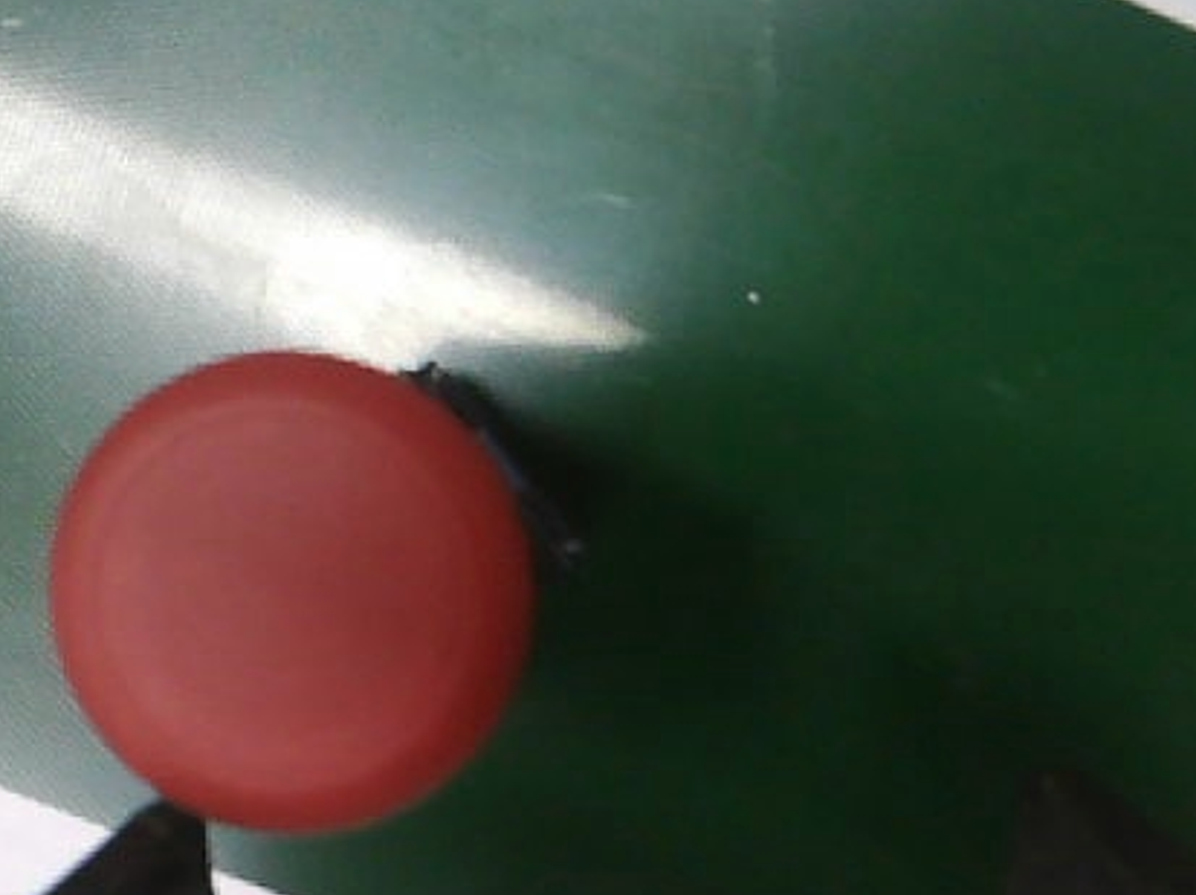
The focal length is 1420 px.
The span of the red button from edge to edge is 0.034 metres.
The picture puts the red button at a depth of 0.101 metres.
